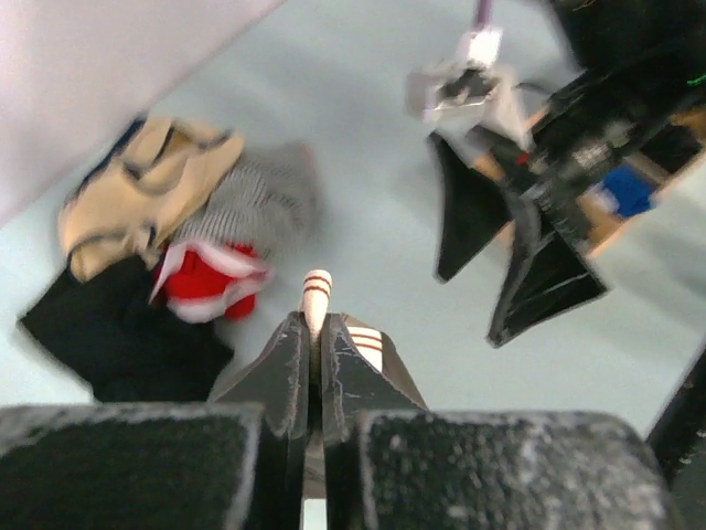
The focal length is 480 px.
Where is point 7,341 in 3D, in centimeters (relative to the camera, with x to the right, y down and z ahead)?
(-39.1, 8.7, 50.9)

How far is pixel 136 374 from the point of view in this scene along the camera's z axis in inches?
18.30

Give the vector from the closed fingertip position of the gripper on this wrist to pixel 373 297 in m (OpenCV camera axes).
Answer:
(0.032, 0.017, 0.376)

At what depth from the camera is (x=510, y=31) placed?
0.685m

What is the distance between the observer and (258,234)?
496 millimetres

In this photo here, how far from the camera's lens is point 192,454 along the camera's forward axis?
32mm

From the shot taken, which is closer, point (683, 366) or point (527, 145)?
point (527, 145)

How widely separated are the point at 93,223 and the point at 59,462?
57.8 cm

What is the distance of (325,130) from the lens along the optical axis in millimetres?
619

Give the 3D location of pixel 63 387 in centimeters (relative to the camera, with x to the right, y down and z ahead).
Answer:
(-31.1, 13.1, 48.8)

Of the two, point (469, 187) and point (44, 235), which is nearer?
point (469, 187)

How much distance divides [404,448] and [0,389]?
1.997ft

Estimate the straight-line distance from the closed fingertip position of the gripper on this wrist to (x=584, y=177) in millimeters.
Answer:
236

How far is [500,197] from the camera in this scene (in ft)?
1.255

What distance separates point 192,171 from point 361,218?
0.204m

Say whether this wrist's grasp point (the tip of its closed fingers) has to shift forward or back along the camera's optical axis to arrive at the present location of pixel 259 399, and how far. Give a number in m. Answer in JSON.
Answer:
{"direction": "back", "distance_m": 0.067}

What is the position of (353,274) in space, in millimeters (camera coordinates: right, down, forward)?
(0, 11, 536)

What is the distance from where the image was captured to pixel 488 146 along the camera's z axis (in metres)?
0.311

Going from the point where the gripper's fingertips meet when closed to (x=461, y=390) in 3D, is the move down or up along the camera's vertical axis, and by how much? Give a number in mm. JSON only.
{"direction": "down", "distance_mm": 107}

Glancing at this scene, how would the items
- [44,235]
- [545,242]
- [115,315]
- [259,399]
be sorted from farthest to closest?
[44,235] → [115,315] → [545,242] → [259,399]

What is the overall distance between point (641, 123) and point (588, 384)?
0.283m

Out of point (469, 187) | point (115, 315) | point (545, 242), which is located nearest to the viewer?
point (545, 242)

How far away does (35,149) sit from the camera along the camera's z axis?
55.5cm

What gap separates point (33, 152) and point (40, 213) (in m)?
0.076

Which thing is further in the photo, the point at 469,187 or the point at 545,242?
the point at 469,187

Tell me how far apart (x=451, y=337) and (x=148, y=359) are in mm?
313

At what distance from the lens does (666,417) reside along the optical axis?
472mm
